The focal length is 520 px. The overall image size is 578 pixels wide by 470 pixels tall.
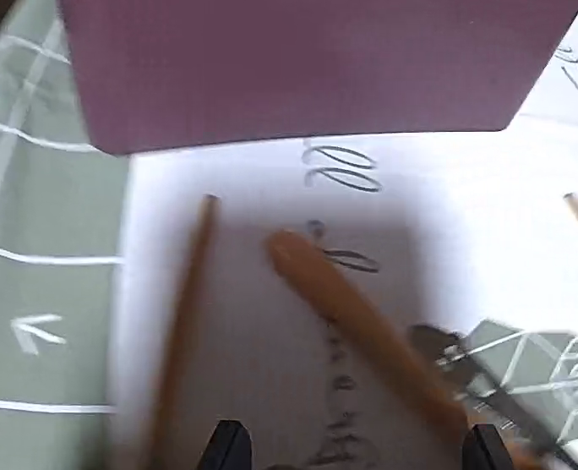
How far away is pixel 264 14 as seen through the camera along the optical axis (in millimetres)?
145

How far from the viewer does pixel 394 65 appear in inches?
6.74

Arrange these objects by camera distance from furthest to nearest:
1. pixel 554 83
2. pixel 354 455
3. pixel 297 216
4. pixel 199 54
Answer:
1. pixel 554 83
2. pixel 297 216
3. pixel 199 54
4. pixel 354 455

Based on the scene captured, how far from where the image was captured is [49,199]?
16.2cm

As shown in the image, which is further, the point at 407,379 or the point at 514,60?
the point at 514,60

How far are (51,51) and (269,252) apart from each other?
5.22 inches

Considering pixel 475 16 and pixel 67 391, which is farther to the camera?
pixel 475 16

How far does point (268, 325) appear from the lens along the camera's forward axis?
0.149 metres

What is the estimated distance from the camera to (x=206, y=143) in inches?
7.25

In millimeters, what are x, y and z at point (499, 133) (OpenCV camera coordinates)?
(92, -47, 214)

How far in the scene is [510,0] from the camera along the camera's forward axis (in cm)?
15.3

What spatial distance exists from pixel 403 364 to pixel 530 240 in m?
0.076

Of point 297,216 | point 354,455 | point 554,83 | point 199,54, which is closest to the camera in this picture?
point 354,455

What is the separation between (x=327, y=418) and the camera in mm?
134

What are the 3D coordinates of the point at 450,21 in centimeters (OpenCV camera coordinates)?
(5.2, -7.3, 15.8)

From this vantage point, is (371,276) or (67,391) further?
(371,276)

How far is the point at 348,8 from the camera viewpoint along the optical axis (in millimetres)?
148

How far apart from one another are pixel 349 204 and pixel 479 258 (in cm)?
4.9

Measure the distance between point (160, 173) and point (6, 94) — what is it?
2.91 inches

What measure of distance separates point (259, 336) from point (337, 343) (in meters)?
0.023

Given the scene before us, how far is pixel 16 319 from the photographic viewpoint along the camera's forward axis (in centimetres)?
13.7

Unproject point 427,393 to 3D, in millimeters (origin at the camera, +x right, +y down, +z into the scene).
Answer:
(40, 46, 142)

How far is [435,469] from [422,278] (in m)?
0.062
